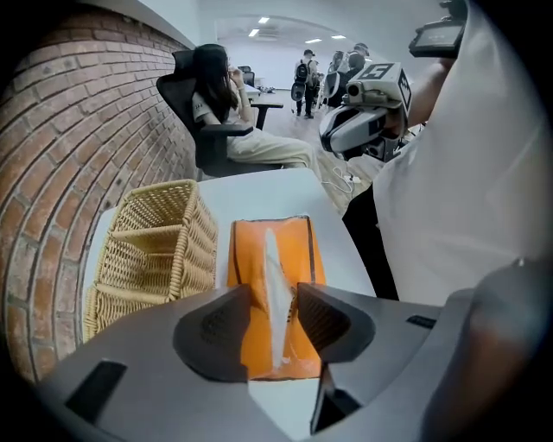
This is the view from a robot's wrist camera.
measured depth of the surface at (330,192)	1282 millimetres
camera depth of the surface at (316,132)	2069 millimetres
direct distance the surface at (316,132)–the surface at (203,234)	2678 millimetres
spatial distance the surface at (195,154) to the surface at (330,192)	1229 millimetres
the surface at (276,227) distance from lens	120 millimetres
Euclidean distance the surface at (287,249) to the surface at (185,224)	95 millimetres
depth reading for the surface at (195,154)	675 millimetres
depth at the surface at (287,249)	117 millimetres
